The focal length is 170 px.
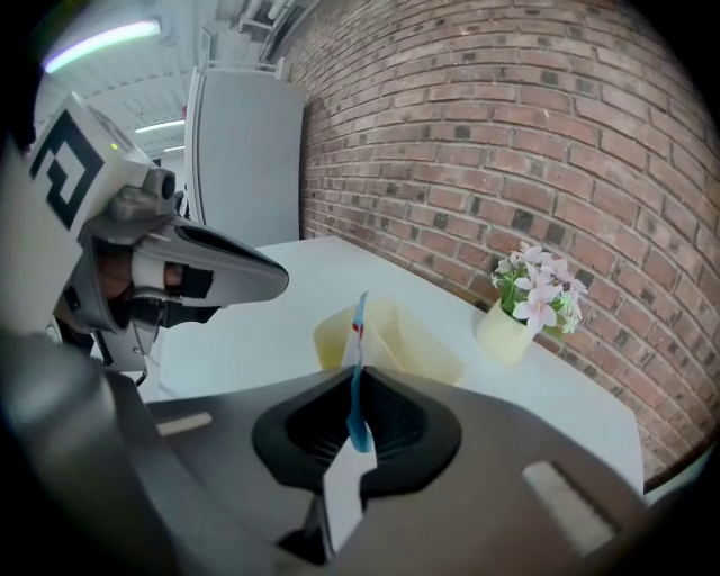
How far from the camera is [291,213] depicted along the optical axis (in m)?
0.843

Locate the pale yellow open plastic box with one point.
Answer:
(393, 338)

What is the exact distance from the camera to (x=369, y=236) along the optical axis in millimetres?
618

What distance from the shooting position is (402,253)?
531 millimetres

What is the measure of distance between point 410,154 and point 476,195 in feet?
0.723

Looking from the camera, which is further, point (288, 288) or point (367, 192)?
point (367, 192)

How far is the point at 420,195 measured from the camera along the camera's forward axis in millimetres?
426

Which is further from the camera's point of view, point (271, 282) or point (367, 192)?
point (367, 192)

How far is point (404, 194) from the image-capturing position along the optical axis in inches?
18.12

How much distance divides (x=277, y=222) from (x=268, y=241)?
11.2 centimetres

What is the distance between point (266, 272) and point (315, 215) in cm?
86.1

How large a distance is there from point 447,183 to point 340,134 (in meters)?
0.512

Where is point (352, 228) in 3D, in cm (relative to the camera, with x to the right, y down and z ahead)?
(-4.0, -22.6, 67.6)

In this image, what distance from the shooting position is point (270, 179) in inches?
26.84

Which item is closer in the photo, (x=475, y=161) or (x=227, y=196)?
(x=475, y=161)

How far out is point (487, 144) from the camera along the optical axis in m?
0.259

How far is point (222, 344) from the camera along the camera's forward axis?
21.3 centimetres

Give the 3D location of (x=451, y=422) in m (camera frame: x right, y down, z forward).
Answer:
(0.030, 0.047, 0.044)
